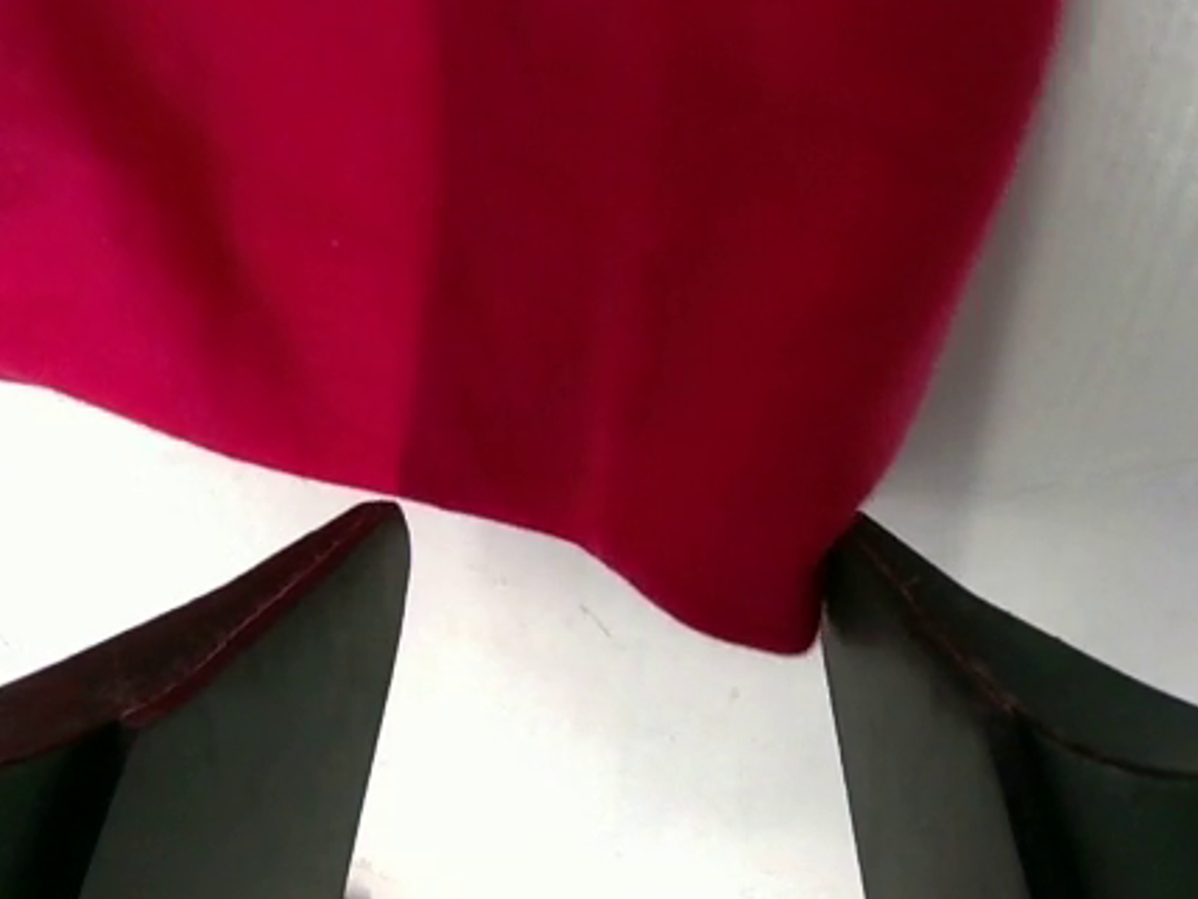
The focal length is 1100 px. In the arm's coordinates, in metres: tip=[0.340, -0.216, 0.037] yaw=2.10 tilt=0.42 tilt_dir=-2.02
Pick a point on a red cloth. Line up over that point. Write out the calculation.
Red cloth: pixel (473, 113)
Spot straight below the gripper: (609, 527)
Gap right in the picture ≈ -0.016 m
Gap up in the picture ≈ 0.056 m
Picture right, in the arm's axes = (cos(yaw), sin(yaw)) = (cos(2.10), sin(2.10)) = (-0.505, 0.863)
Picture up, in the arm's axes = (-sin(yaw), cos(yaw)) = (-0.863, -0.505)
Move = gap right · picture right + gap up · picture up = -0.016 · (-0.505, 0.863) + 0.056 · (-0.863, -0.505) = (-0.040, -0.042) m
Target = tip + move = (0.340, -0.216) + (-0.040, -0.042) = (0.300, -0.258) m
Distance to move = √((-0.040)² + (-0.042)²) = 0.058 m
Lined up already (within 0.02 m)? 0.058 ≥ 0.02, so no
